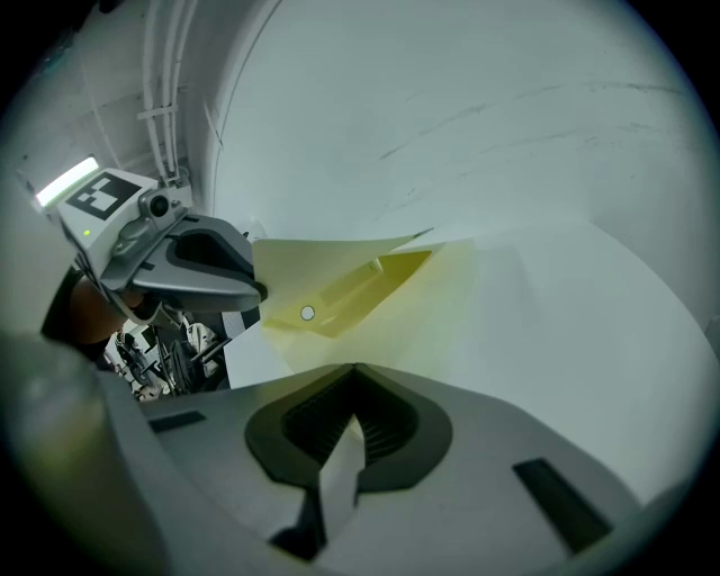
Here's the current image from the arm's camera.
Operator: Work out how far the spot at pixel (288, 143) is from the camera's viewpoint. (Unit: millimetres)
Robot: About 621 millimetres
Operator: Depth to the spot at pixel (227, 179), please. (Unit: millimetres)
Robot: About 1234 millimetres
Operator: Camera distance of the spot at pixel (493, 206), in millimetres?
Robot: About 339 millimetres
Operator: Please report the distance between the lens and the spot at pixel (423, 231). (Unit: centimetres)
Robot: About 49.6 centimetres
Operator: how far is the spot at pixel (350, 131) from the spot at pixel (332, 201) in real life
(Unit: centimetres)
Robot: About 28.1 centimetres
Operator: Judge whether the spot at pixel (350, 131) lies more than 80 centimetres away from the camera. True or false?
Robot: False
